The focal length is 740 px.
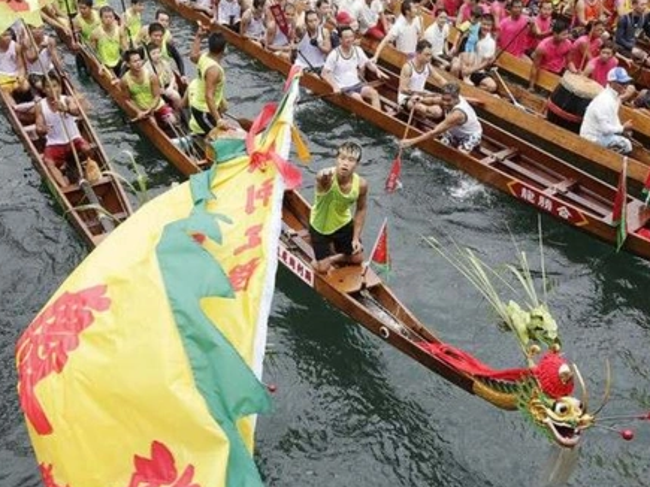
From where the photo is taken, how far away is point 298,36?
16.1m

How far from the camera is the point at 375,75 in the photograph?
15.2 m

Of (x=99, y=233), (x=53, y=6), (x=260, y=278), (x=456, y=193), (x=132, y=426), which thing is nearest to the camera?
(x=132, y=426)

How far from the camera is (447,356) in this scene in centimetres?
765

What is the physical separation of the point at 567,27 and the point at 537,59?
1.49 metres

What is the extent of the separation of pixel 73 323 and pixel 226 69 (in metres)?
13.6

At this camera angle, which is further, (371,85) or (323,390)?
(371,85)

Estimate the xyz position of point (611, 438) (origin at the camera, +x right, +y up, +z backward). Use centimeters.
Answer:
(317, -215, -820)

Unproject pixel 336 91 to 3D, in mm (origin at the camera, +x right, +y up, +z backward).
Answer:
(231, 2946, -14426)

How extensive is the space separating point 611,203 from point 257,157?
7.18m

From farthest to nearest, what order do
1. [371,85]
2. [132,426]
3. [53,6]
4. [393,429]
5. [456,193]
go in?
[53,6]
[371,85]
[456,193]
[393,429]
[132,426]

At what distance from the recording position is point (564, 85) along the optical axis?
12.8 meters

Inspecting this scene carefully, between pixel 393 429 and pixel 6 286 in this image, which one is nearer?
pixel 393 429

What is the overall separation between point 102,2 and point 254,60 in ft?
12.6

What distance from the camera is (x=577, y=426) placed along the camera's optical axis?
244 inches

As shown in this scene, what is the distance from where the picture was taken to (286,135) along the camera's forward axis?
648 centimetres

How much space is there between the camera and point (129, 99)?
535 inches

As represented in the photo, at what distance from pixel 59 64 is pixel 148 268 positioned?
10.3 m

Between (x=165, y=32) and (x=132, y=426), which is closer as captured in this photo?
(x=132, y=426)

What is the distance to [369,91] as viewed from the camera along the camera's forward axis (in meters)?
14.3

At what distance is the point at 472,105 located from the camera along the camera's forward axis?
47.4 feet

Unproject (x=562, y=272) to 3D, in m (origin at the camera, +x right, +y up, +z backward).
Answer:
(3.49, -0.43, -10.92)

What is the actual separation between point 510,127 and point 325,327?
658cm
